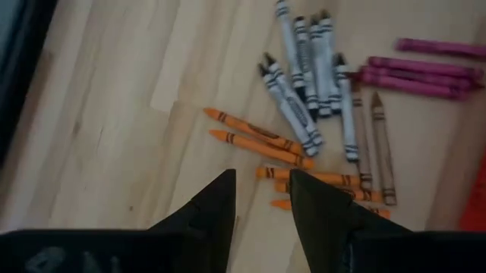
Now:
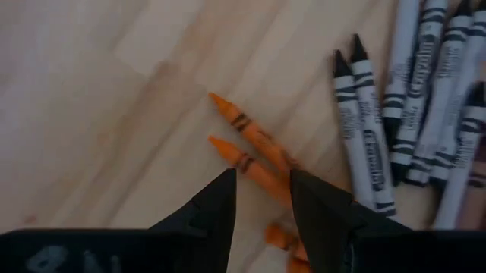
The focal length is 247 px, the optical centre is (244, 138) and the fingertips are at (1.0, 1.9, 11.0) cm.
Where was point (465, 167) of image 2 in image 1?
[347, 98]
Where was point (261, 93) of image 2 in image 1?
[228, 99]
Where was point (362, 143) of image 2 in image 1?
[288, 104]
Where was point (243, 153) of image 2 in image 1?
[228, 133]
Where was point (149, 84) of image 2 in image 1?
[170, 116]
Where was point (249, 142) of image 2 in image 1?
[230, 126]
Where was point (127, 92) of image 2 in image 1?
[161, 123]
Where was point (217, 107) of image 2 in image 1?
[208, 114]
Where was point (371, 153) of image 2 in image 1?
[294, 108]
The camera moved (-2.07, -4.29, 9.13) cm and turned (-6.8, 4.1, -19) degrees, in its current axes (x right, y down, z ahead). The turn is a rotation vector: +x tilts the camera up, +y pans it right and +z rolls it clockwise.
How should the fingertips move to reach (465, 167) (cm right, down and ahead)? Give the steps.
Match in image 1: (347, 98)
Lens distortion: small
Without the rotation = (347, 98) rotated by (6.8, -4.1, 19) degrees = (341, 102)
Disparity in x = 341 - 465 = -124 px
Pixels from centre = 341 - 244 = 97 px
Depth = (focal length * move right - pixels from centre * move ahead) / disparity = (247 * (-2.07) - 97 * 9.13) / (-124) = (-511.29 - 885.61) / (-124) = -1396.9 / (-124) = 11.3 cm
Right of the camera ~ 10.3 cm
Down from the camera ~ 1.4 cm
From the fingertips = (right, down, depth) - fingertips = (10.3, 1.4, 11.3) - (1.0, 1.9, 11.0) = (9.3, -0.5, 0.3) cm
Is that point where the fingertips would close? no
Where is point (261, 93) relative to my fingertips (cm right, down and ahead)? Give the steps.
Match in image 1: (228, 99)
Lens distortion: small
Without the rotation = (228, 99) rotated by (6.8, -4.1, 19) degrees = (229, 62)
Disparity in x = 229 - 261 = -32 px
Pixels from centre = 229 - 244 = -15 px
Depth = (focal length * move right - pixels from centre * move ahead) / disparity = (247 * (-2.07) - (-15) * 9.13) / (-32) = (-511.29 - (-136.95)) / (-32) = -374.34 / (-32) = 11.7 cm
Right of the camera = (x - centre x) * depth / focal length = (261 - 244) * 11.7 / 247 = 0.8 cm
Down from the camera = (y - centre y) * depth / focal length = (93 - 138) * 11.7 / 247 = -2.1 cm
From the fingertips = (right, down, depth) - fingertips = (0.8, -2.1, 11.7) - (1.0, 1.9, 11.0) = (-0.2, -4.0, 0.7) cm
Is that point where the fingertips would close? no
